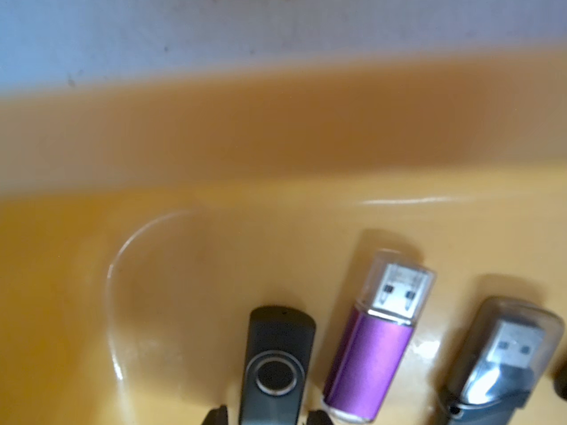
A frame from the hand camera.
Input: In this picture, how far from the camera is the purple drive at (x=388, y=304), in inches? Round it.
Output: 3
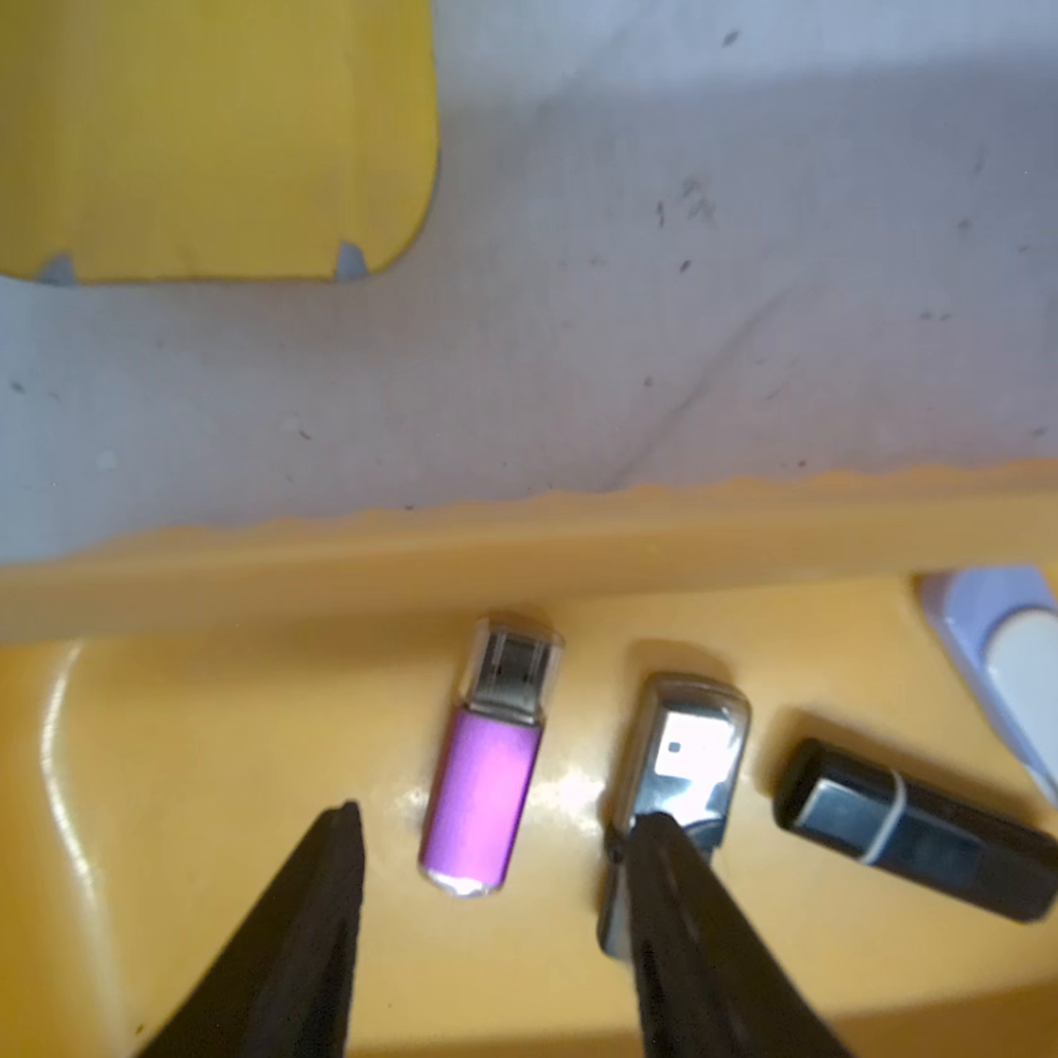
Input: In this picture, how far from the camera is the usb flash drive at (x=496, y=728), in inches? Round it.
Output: 5
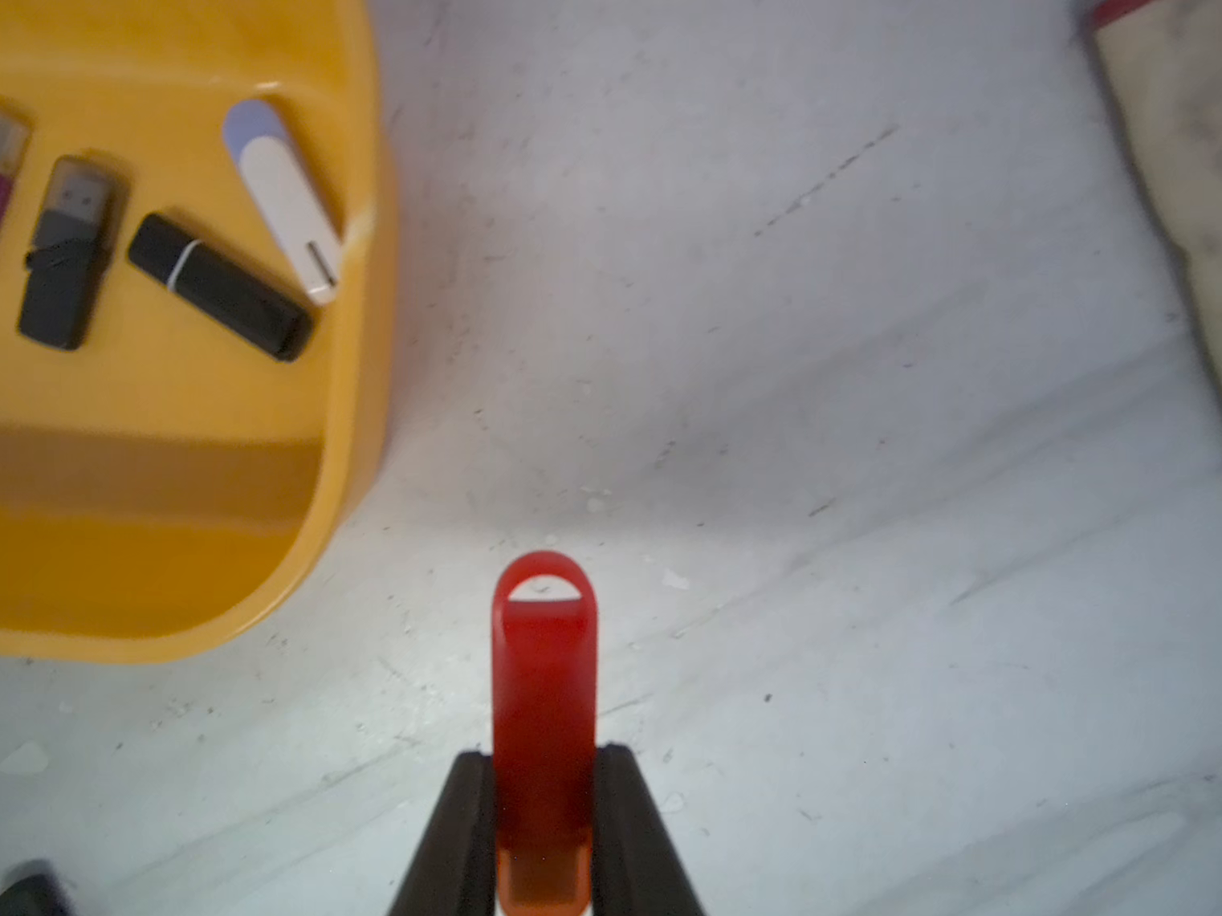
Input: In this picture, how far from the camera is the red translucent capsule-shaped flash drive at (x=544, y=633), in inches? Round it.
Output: 3
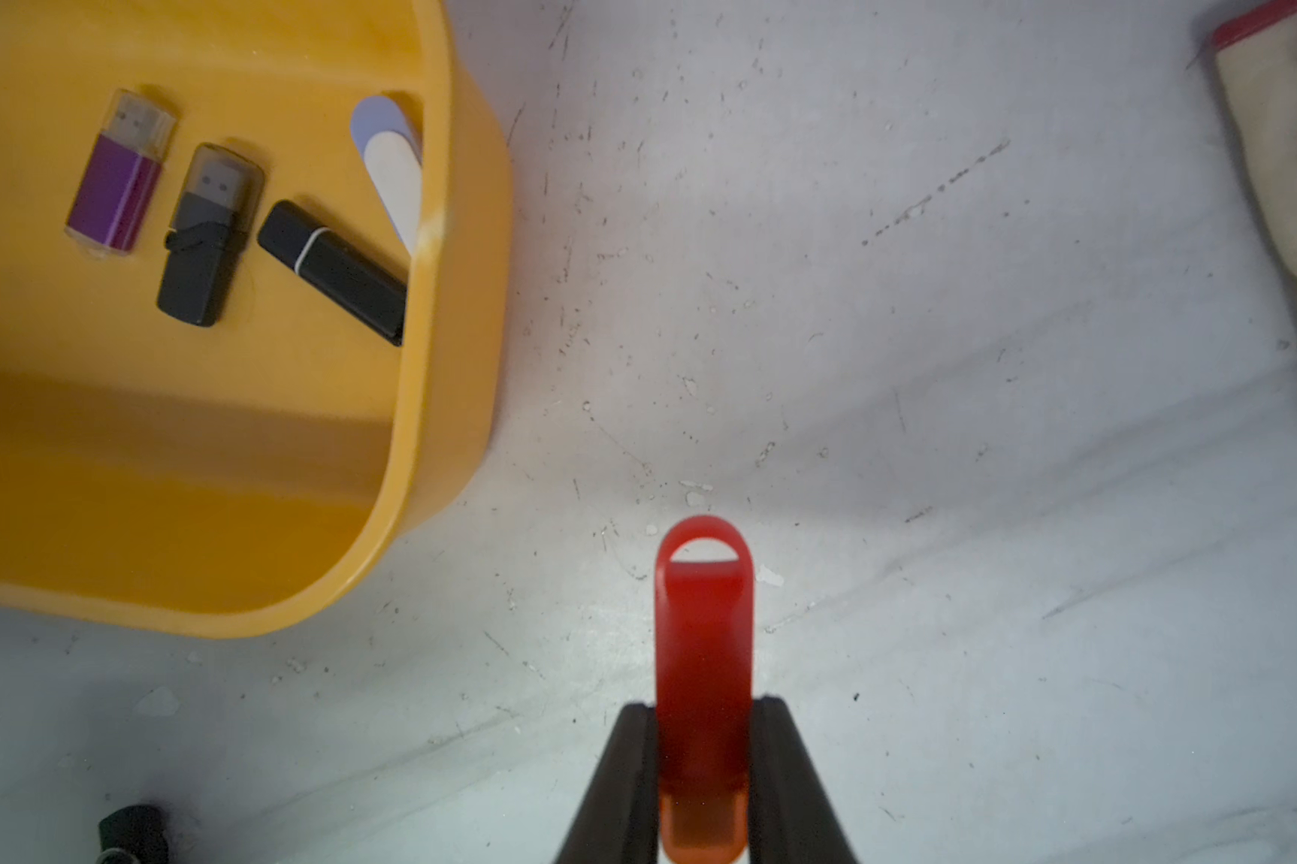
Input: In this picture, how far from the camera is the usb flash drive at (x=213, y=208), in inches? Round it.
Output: 7
